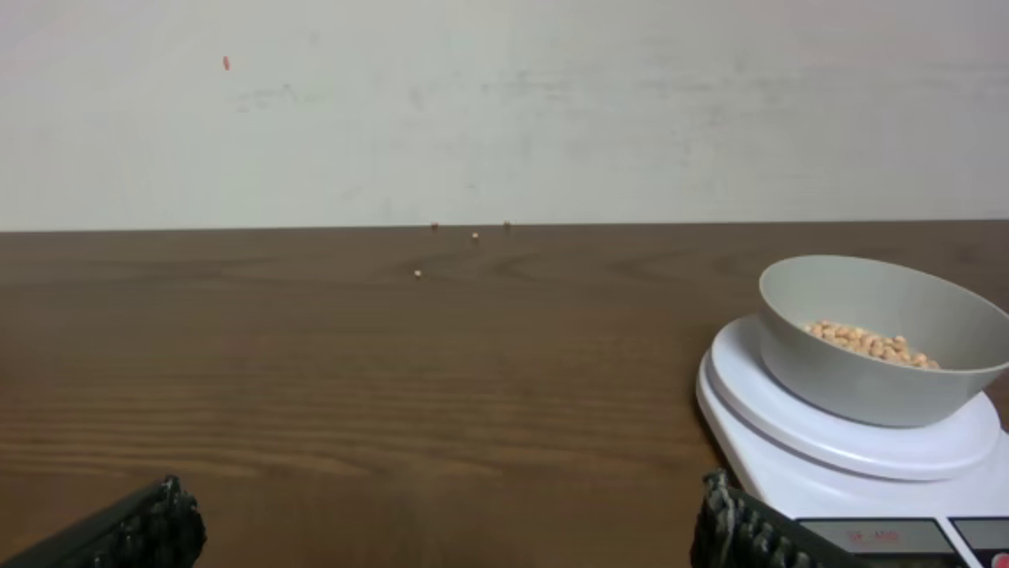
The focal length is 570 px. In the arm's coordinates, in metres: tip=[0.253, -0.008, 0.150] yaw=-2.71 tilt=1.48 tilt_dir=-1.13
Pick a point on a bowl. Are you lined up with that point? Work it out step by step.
Bowl: at (881, 298)
Where the gripper would land if it went straight down: below the picture
Gap right in the picture ≈ 0.259 m
Gap up in the picture ≈ 0.235 m
Picture right, in the arm's axes = (cos(yaw), sin(yaw)) = (cos(-2.71), sin(-2.71)) = (-0.908, -0.418)
Picture up, in the arm's axes = (-sin(yaw), cos(yaw)) = (0.418, -0.908)
Move = gap right × picture right + gap up × picture up = 0.259 × (-0.908, -0.418) + 0.235 × (0.418, -0.908) = (-0.137, -0.322) m
Target = tip + move = (0.253, -0.008) + (-0.137, -0.322) = (0.116, -0.330) m
Length of the move = √((-0.137)² + (-0.322)²) = 0.350 m
Lined up (within 0.02 m)? 0.350 ≥ 0.02, so no
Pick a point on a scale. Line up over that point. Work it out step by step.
Scale: at (897, 491)
Where the gripper would land if it went straight down: below the picture
Gap right in the picture ≈ 0.213 m
Gap up in the picture ≈ 0.124 m
Picture right, in the arm's axes = (cos(yaw), sin(yaw)) = (cos(-2.71), sin(-2.71)) = (-0.908, -0.418)
Picture up, in the arm's axes = (-sin(yaw), cos(yaw)) = (0.418, -0.908)
Move = gap right × picture right + gap up × picture up = 0.213 × (-0.908, -0.418) + 0.124 × (0.418, -0.908) = (-0.142, -0.202) m
Target = tip + move = (0.253, -0.008) + (-0.142, -0.202) = (0.111, -0.210) m
Length of the move = √((-0.142)² + (-0.202)²) = 0.247 m
Already lined up (within 0.02 m)? 0.247 ≥ 0.02, so no
